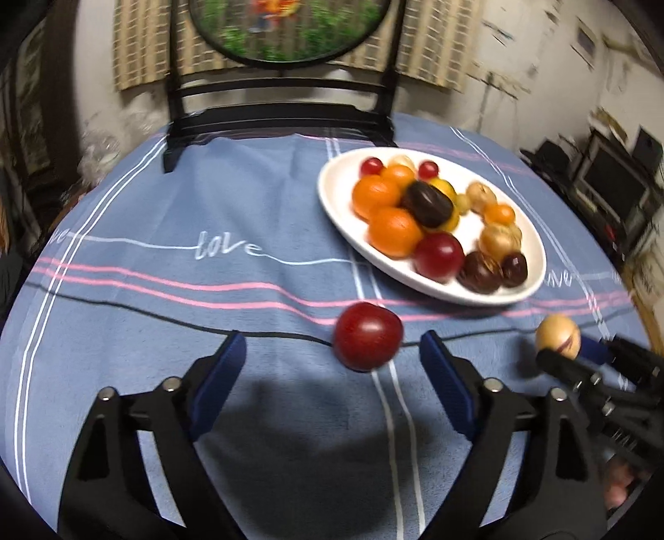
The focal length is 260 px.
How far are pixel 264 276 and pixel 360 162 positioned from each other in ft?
0.628

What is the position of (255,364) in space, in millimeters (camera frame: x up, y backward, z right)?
(-62, -143, -47)

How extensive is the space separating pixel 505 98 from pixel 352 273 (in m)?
1.310

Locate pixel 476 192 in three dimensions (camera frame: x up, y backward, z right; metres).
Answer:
(0.088, -0.273, 0.180)

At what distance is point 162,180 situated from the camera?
0.889 ft

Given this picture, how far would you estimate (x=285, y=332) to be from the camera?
0.154 metres

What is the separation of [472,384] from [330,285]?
13.3cm

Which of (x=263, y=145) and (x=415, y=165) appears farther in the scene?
(x=263, y=145)

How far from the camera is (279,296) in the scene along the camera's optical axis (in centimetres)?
16.8

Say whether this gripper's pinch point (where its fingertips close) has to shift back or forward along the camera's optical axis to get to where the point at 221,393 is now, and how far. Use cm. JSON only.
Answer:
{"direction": "back", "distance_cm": 5.4}

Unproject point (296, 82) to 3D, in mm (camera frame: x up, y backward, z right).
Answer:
(271, -313, -53)

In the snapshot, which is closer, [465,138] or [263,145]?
[263,145]

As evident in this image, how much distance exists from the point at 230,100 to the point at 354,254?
39.64 inches

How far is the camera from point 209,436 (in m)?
0.107

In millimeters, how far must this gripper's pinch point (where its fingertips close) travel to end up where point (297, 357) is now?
35

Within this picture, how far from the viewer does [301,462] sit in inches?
4.20

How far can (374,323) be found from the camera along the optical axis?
0.133 metres

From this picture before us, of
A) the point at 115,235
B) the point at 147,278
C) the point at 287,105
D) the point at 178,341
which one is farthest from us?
the point at 287,105

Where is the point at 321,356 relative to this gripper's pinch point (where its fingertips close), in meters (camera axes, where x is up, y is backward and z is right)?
(-0.022, -0.019, -0.006)

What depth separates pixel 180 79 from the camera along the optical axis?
266 millimetres

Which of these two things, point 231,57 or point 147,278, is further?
point 231,57

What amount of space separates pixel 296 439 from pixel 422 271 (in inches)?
5.68

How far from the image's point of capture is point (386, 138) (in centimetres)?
36.8

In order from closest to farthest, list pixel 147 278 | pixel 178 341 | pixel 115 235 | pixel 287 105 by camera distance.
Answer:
pixel 178 341 → pixel 147 278 → pixel 115 235 → pixel 287 105

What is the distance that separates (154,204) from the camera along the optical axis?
0.768ft

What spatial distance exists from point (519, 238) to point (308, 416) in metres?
0.264

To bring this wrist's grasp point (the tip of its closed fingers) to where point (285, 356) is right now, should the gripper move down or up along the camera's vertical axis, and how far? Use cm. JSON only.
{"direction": "down", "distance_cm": 2.3}
